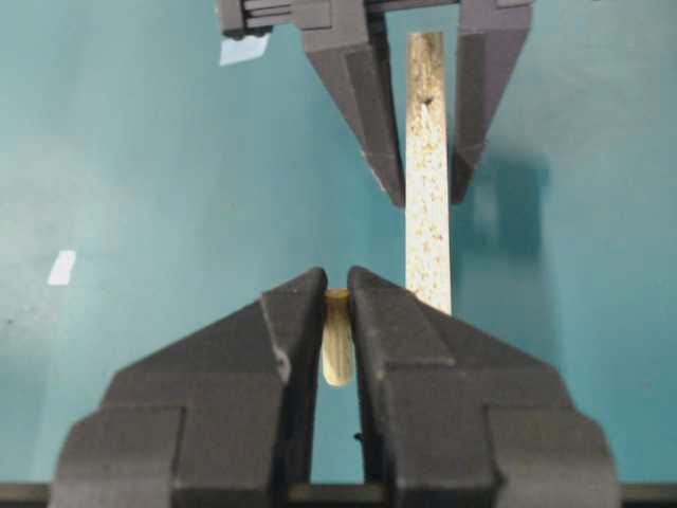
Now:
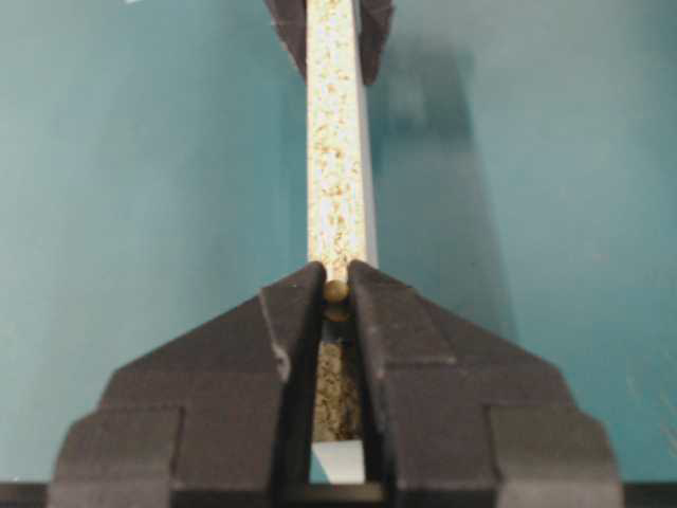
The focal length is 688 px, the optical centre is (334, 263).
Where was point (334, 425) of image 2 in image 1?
out of view
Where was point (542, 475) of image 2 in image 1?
on the gripper
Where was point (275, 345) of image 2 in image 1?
on the gripper
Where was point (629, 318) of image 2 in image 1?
out of view
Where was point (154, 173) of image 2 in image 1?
hidden
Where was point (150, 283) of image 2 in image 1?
hidden
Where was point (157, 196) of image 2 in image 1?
hidden
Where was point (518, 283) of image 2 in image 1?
out of view
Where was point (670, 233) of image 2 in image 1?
out of view
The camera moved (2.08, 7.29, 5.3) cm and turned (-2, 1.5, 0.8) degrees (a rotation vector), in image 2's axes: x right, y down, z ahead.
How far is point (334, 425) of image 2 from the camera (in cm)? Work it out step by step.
In image 1: out of view, so can't triangulate
Estimated depth ≈ 14.7 cm
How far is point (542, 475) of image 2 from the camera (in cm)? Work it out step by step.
In image 1: it moves with the camera, so can't triangulate
Estimated depth ≈ 6.9 cm
